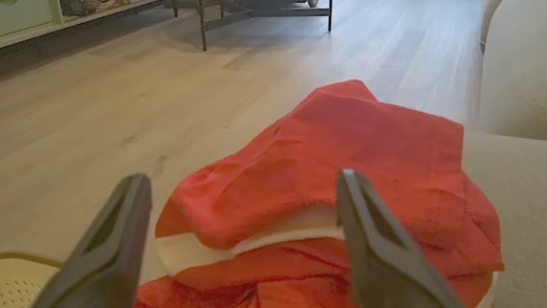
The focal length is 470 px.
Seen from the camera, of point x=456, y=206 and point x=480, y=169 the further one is point x=480, y=169.
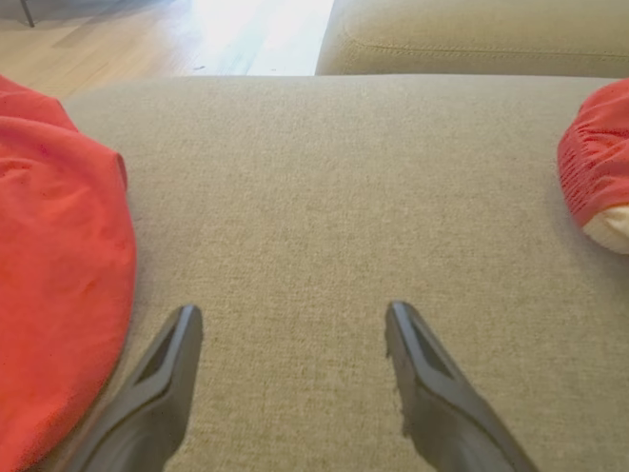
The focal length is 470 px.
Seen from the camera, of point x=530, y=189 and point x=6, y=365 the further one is point x=530, y=189.
